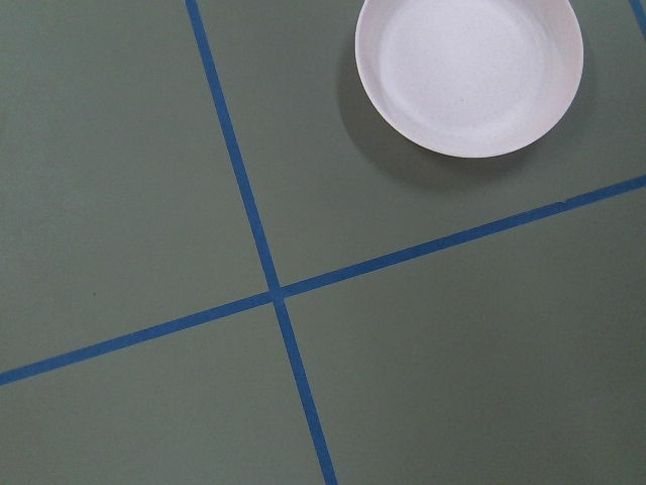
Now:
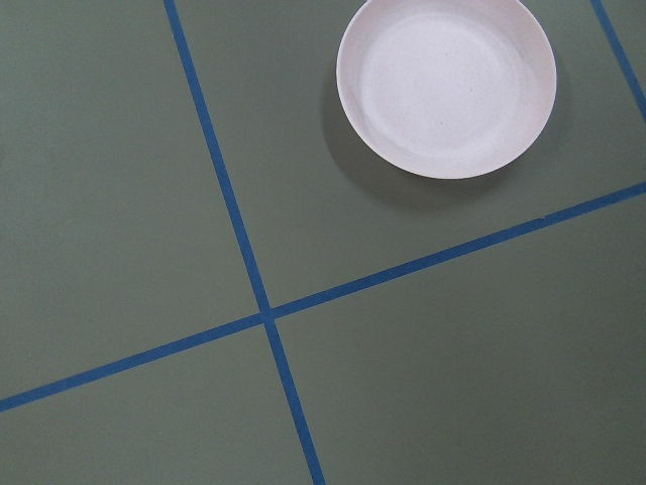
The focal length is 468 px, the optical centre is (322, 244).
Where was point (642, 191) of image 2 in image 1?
out of view
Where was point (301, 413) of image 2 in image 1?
[309, 395]
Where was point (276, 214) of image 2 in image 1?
[288, 190]
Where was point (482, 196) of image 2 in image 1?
[502, 177]
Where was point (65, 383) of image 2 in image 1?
[67, 358]
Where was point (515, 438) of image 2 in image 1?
[527, 425]
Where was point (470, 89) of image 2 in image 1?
[493, 66]
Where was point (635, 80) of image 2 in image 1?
out of view
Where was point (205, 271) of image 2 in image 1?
[213, 247]
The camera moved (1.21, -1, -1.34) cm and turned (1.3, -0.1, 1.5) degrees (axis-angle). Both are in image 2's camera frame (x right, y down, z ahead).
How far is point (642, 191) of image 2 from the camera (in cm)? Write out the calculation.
Match in image 1: out of view, so can't triangulate
Estimated depth ~ 43.9 cm
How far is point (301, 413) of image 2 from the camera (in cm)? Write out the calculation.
Match in image 1: (309, 395)
Lens distortion: small
With the camera's turn undone = (309, 395) rotated by (-1.3, 0.1, -1.5) degrees = (314, 407)
Parallax in x = 314 - 301 = 13 px
Pixels from centre = 314 - 322 = -8 px
Depth = (focal length * move right - pixels from centre * move ahead) / parallax = (468 * 1.21 - (-8) * (-1.34)) / 13 = (566.28 - 10.72) / 13 = 555.56 / 13 = 42.7 cm
